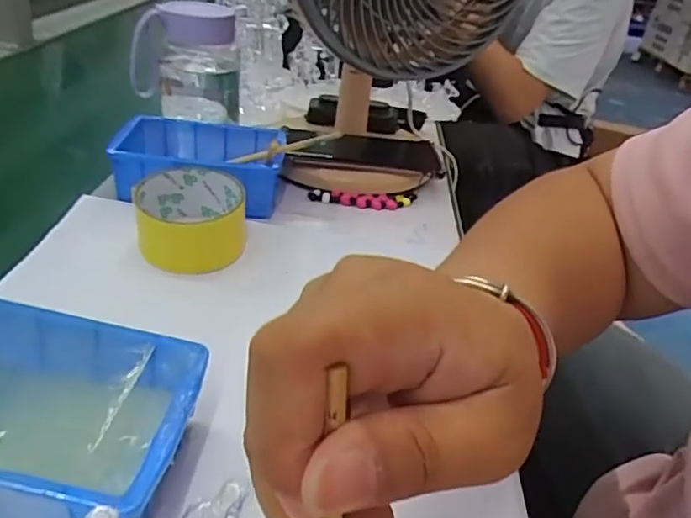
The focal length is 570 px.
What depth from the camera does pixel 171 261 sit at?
428 millimetres

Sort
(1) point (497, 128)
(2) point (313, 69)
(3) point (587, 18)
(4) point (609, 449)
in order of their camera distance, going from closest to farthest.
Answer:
(4) point (609, 449), (2) point (313, 69), (3) point (587, 18), (1) point (497, 128)

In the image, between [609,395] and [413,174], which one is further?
[413,174]

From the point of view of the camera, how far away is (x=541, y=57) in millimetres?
984

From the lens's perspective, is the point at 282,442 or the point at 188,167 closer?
the point at 282,442

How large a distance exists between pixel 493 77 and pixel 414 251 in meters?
0.647

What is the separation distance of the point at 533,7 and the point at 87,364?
3.227ft

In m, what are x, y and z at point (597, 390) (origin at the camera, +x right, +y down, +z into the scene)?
(0.210, 0.110, 0.477)

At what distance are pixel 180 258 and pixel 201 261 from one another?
1.5cm

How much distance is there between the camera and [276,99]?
2.537ft

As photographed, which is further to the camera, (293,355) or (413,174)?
(413,174)

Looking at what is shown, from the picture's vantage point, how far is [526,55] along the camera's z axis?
0.981 metres

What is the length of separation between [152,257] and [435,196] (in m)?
0.291

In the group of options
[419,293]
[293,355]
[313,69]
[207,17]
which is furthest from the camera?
[313,69]

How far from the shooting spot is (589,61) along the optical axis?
103.5cm

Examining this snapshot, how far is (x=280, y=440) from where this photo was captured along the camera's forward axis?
118 millimetres

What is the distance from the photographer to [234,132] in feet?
1.821

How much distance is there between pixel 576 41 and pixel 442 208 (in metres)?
0.606

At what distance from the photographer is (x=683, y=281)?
0.290m

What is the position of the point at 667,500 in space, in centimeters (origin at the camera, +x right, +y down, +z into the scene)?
(22.7, 17.0, 40.4)

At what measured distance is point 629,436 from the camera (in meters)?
0.466

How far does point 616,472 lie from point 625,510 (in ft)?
0.113

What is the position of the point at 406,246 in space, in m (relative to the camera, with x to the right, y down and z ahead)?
(0.053, -0.011, 0.501)
